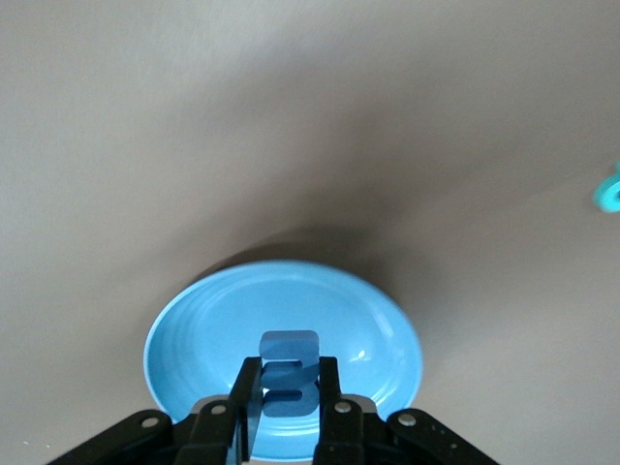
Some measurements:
> What depth does the camera see point <96, 100> at? Give it in cm. No need to be exact. Say it as you would aloud.
twenty-one centimetres
> What depth does the camera see point <331, 423> at? Give it in cm. No need to be exact. Say it as you would aloud.
eleven centimetres
> What depth does the camera see point <54, 348> at? Give it in cm. No need to be exact. Say it as you would aloud.
twenty-nine centimetres
> What depth does the camera see point <312, 396> at? Give it in cm. No need to be exact. Say it as you would aloud.
sixteen centimetres
> What depth does the camera see point <481, 309> at? Give it in cm. No need to be exact. Say it as you would aloud.
twenty-eight centimetres
> What depth does the camera see point <41, 352> at? Give it in cm. No need to be exact. Say it as you would aloud.
twenty-nine centimetres
